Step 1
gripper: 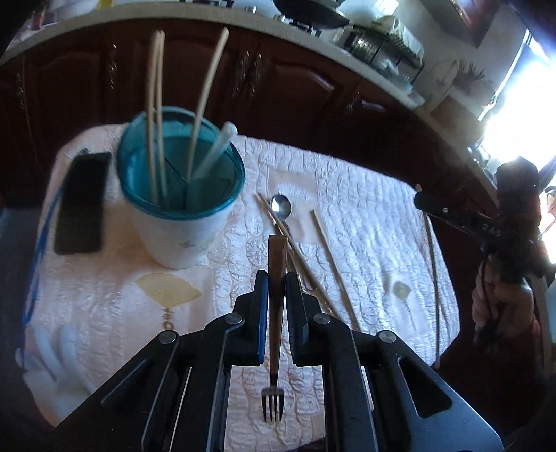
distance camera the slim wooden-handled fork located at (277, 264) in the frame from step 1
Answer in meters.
Roughly 0.109 meters
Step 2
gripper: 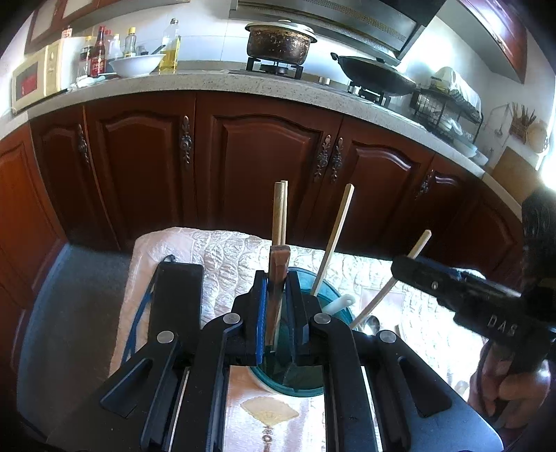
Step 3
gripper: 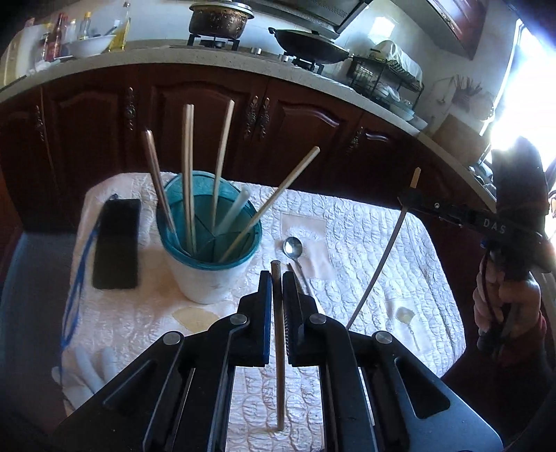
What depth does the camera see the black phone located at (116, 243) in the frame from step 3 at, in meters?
Roughly 0.265 meters
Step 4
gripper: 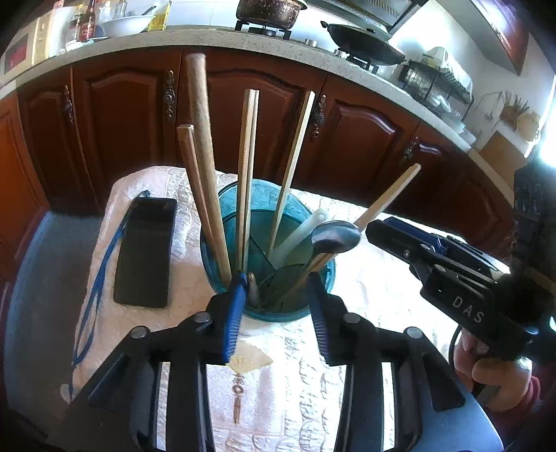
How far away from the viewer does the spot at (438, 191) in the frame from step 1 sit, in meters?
Roughly 0.739 meters
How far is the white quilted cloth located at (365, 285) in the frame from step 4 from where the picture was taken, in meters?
Roughly 0.320 meters
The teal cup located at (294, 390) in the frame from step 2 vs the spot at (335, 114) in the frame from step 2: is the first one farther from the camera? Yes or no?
No
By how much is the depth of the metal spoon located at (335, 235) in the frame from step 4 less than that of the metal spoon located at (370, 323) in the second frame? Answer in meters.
0.139 meters
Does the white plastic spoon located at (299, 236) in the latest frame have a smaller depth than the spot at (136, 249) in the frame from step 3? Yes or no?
Yes
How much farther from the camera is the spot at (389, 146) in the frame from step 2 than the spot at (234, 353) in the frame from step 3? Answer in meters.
0.504 meters
